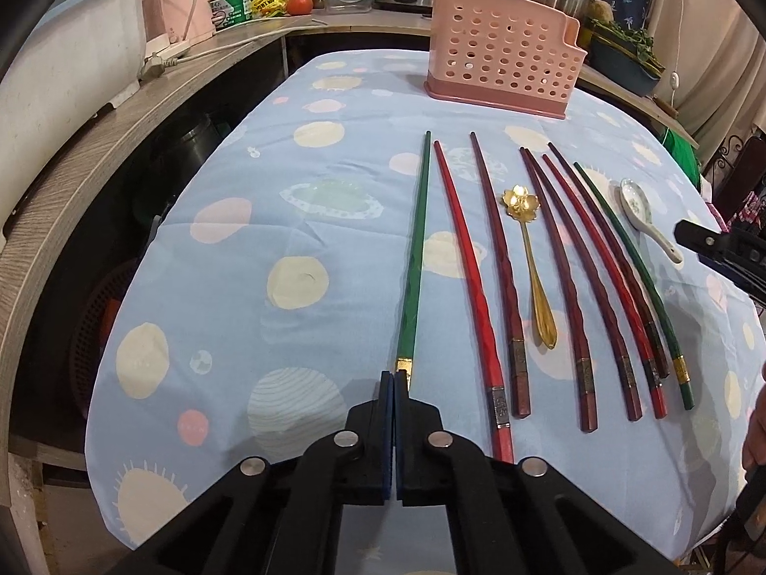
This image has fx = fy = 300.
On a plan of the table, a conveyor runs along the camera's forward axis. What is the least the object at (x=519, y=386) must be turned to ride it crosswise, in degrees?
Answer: 90 degrees
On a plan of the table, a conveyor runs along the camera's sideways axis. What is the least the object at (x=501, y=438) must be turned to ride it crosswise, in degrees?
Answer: 7 degrees
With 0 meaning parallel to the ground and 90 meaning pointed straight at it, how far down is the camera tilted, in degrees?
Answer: 59 degrees
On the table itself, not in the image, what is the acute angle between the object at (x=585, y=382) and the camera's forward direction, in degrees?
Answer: 5 degrees
